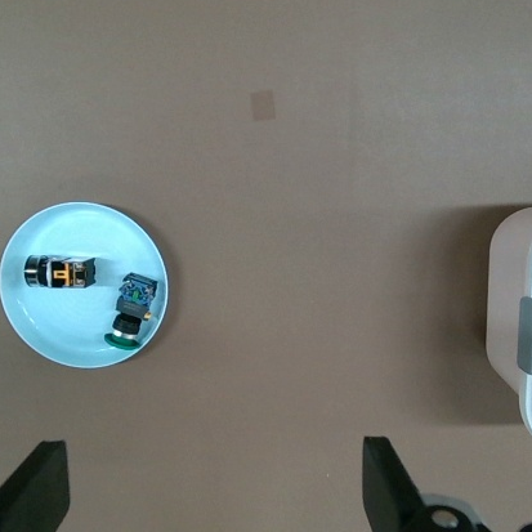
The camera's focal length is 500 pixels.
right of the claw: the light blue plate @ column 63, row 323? No.
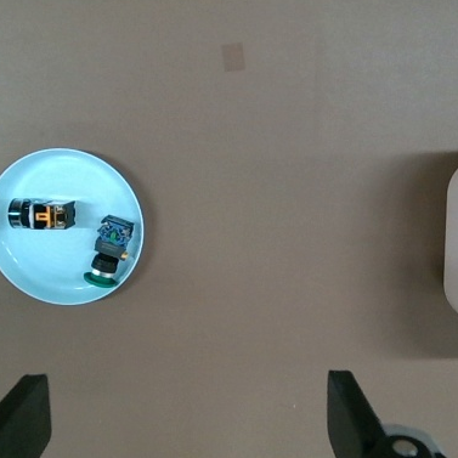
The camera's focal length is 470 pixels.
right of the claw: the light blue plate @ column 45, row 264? No.
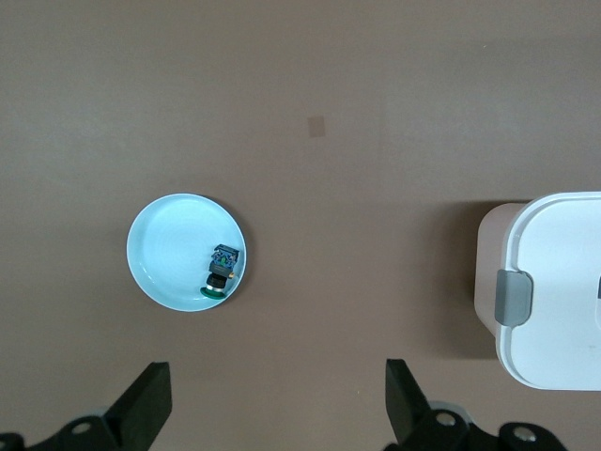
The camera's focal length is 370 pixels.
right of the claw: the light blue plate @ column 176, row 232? No.
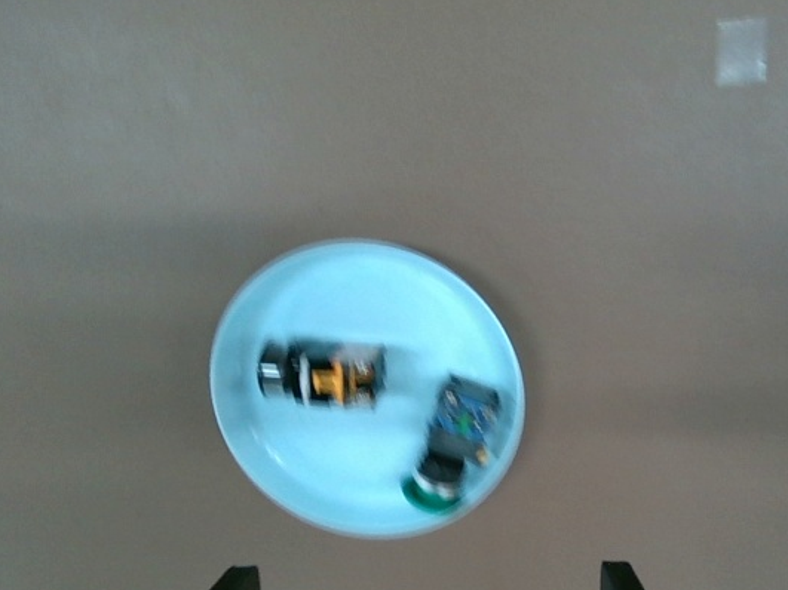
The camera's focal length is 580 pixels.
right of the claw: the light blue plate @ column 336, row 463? No.
